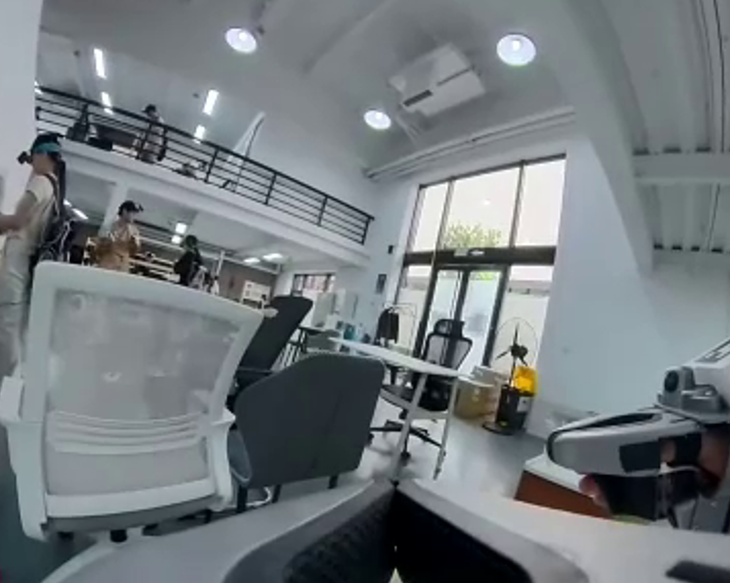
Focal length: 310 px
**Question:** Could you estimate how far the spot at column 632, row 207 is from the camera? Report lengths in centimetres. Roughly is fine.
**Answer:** 203 centimetres

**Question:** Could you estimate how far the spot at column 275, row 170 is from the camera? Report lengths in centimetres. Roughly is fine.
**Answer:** 591 centimetres

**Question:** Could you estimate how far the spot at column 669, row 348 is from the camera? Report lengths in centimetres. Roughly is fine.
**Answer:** 257 centimetres

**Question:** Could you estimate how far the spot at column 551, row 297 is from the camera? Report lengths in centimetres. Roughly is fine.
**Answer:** 388 centimetres

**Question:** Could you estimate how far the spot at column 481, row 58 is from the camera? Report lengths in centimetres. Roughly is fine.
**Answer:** 393 centimetres

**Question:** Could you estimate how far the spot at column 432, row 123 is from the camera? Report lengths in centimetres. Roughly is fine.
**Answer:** 582 centimetres

